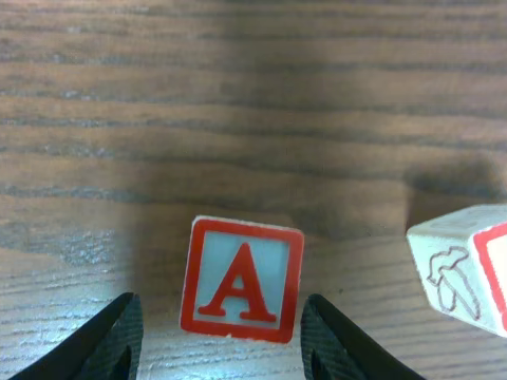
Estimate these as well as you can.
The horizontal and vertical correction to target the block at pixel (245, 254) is 0.3 inches to the right and 0.8 inches up.
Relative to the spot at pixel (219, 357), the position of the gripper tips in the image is higher.
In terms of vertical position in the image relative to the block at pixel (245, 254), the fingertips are further down.
